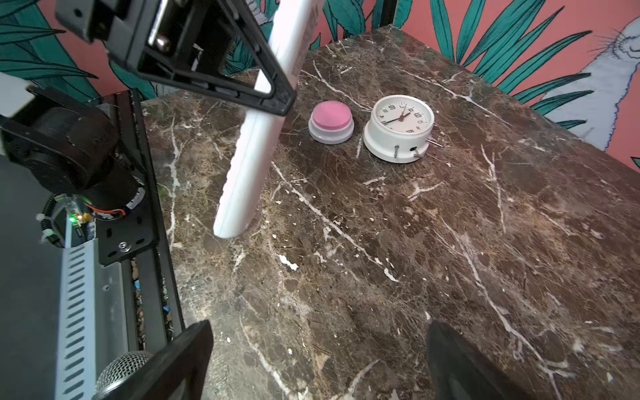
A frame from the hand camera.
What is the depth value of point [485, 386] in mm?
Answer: 62 mm
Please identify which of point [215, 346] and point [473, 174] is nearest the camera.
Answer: point [215, 346]
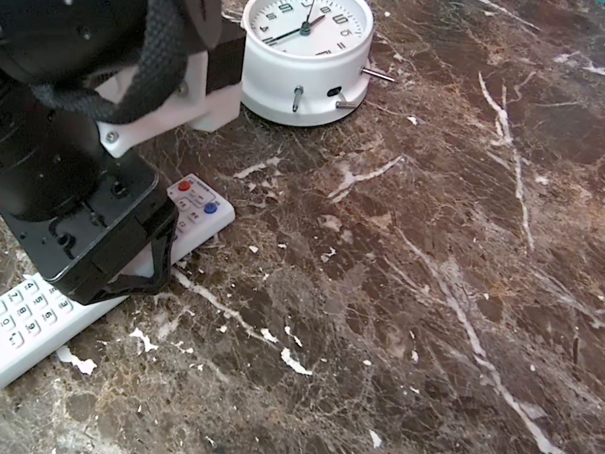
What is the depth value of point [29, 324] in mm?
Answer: 233 mm
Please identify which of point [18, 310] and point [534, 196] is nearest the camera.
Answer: point [18, 310]
